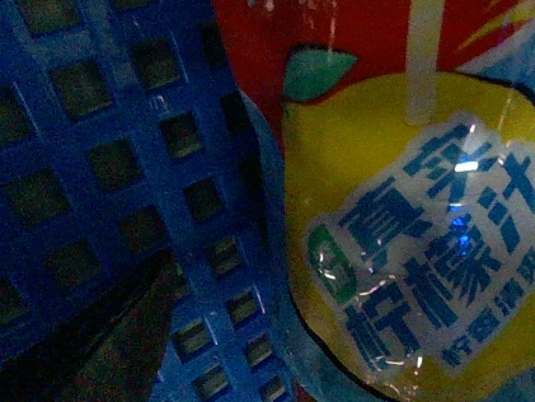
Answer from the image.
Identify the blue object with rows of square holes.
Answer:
A plastic basket
Please check if the fingers are aligned to the blue basket at [57, 101] within 2.6 cm. (yes/no)
Answer:
No.
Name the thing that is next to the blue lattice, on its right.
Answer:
A shiny package with a lemon design
How far are the pincers' tips from the drink at [439, 164], in centimetres?
Answer:
4.2 cm.
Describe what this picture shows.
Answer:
A dim close-up shows a shiny package with a yellow lemon design and Chinese writing beside a blue plastic lattice with square holes, with a dark shape at the lower left.
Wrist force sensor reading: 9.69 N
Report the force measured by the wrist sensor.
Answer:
The wrist force sensor reads 9.69 N.
